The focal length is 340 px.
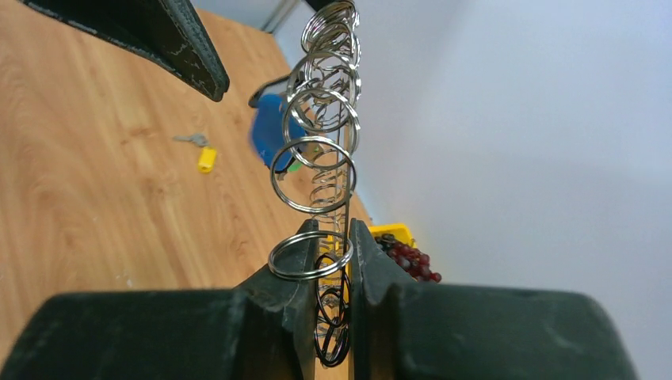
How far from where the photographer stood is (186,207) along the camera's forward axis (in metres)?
0.452

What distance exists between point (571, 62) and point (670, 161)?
0.660 feet

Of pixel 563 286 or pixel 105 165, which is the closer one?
pixel 105 165

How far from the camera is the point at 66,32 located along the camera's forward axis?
0.459 meters

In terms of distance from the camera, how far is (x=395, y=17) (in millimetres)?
707

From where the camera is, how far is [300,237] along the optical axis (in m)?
0.118

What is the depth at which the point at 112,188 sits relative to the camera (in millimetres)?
396

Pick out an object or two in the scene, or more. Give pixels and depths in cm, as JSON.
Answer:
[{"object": "yellow key", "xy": [206, 158], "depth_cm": 50.7}]

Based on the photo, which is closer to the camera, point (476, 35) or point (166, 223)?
point (166, 223)

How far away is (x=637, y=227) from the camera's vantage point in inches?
20.12

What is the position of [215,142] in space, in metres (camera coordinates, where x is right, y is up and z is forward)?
(-0.188, 0.074, 0.548)

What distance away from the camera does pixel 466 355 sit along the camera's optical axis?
0.030 m

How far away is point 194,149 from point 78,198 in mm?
174

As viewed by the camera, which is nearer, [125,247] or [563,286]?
[125,247]

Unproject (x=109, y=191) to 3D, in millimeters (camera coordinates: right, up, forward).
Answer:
(-259, -5, 392)

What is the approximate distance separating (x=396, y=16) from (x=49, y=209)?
67.4 cm

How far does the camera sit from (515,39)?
587 millimetres

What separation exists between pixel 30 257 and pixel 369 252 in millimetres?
362
